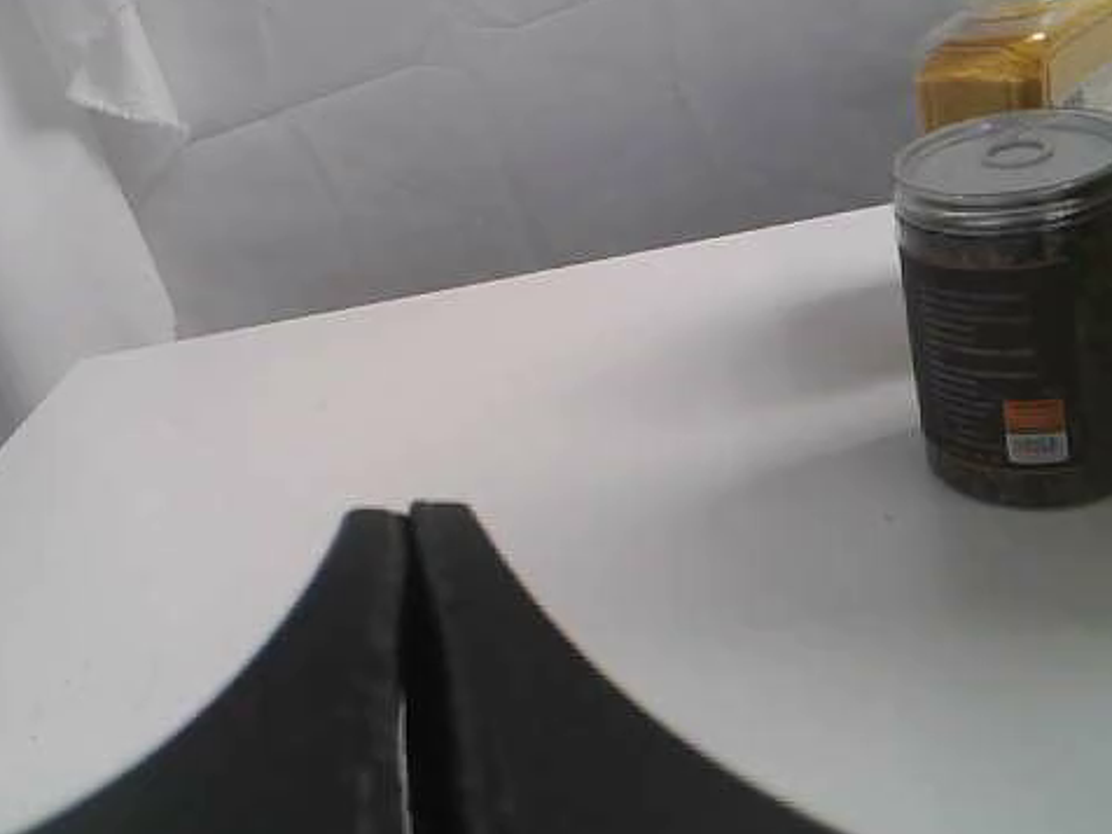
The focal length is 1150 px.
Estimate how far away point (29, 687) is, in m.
0.474
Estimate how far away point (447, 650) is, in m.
0.088
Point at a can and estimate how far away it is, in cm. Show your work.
Location: (1022, 314)
Opposite edges: (1014, 111), (1028, 508)
Apparent span = √((1028 − 1014)² + (508 − 111)²) = 397 px
Actual span ≈ 13.3 cm
Distance = focal length × actual span / apparent span = 1150 × 13.3 / 397 = 38.5 cm
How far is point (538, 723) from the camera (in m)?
0.075
